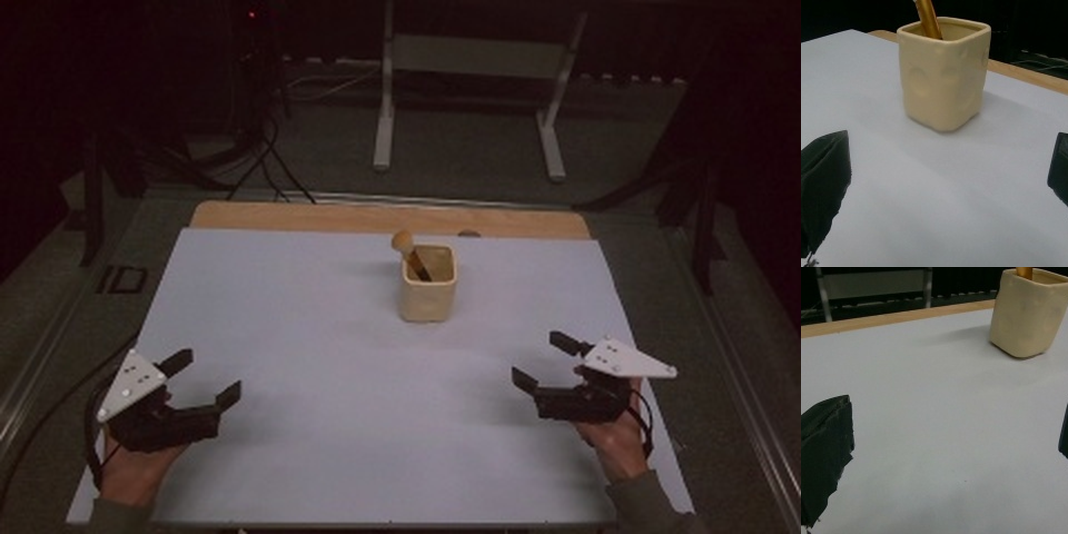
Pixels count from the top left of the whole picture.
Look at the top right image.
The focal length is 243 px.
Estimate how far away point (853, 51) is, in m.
0.52
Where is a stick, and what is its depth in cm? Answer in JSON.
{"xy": [928, 18], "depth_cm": 26.6}
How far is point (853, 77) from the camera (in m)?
0.42
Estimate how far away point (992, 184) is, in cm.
23.2
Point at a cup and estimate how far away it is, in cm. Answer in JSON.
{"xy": [945, 71], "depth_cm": 23.6}
